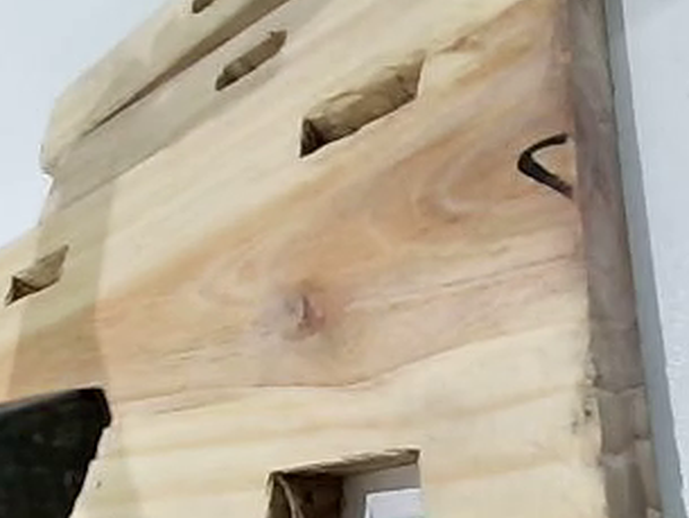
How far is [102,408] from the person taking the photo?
4.05 inches

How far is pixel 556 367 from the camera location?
0.354 feet

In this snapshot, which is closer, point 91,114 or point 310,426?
point 310,426

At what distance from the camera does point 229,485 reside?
0.503 feet

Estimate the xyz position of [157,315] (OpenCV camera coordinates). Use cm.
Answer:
(-5.0, 1.6, 20.0)

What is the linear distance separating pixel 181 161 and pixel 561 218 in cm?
13.6

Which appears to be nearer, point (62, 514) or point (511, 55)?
point (62, 514)

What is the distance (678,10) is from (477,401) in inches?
3.88

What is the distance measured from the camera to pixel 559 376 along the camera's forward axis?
0.107 metres

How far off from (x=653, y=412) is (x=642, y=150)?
0.186ft

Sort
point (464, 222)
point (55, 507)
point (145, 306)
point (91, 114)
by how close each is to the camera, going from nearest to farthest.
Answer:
point (55, 507) → point (464, 222) → point (145, 306) → point (91, 114)

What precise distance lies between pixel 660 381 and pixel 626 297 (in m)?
0.017

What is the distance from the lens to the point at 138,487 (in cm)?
17.6

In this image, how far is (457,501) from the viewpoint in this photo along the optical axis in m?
0.111

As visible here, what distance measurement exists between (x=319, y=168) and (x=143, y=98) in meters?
0.113

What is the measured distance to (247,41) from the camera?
227 mm

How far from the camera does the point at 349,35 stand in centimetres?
19.0

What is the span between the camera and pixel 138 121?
0.258 meters

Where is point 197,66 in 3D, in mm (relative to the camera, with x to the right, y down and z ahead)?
(-44, -58, 244)

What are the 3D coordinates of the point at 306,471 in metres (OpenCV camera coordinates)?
(-0.008, 0.044, 0.142)

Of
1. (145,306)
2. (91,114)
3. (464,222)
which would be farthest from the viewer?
(91,114)

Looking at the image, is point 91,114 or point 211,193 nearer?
point 211,193

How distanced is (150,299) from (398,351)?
96 millimetres
